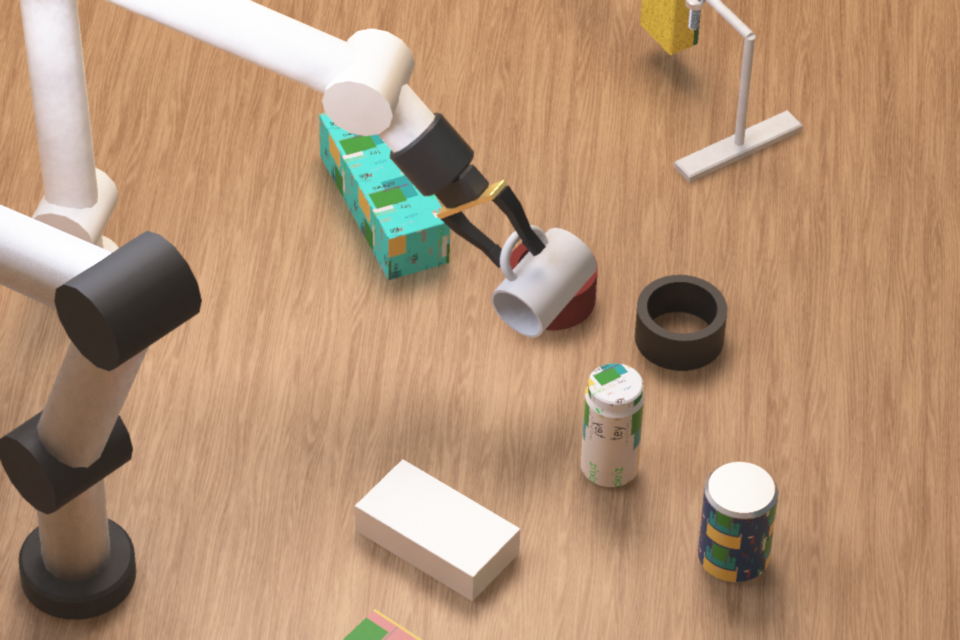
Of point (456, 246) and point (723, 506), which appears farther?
point (456, 246)

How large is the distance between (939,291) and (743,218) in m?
0.236

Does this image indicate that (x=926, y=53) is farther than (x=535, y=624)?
Yes

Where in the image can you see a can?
(737, 521)

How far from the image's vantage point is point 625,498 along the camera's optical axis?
11.695ft

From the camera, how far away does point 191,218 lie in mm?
3830

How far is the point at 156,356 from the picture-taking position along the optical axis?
368.7cm

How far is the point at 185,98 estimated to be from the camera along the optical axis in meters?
3.962

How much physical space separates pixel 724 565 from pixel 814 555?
0.351 feet

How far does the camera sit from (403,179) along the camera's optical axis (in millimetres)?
3785

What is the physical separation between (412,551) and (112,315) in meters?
0.594

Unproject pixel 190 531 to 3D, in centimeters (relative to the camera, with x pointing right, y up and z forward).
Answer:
(-29.7, -21.7, 352.3)

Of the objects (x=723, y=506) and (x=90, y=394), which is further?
(x=723, y=506)

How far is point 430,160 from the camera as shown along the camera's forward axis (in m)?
3.472

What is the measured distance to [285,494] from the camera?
355.9 cm

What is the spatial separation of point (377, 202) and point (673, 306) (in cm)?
34.3

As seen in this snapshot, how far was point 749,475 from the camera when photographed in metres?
3.445

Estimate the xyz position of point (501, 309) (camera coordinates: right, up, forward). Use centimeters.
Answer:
(2.2, 1.1, 355.2)
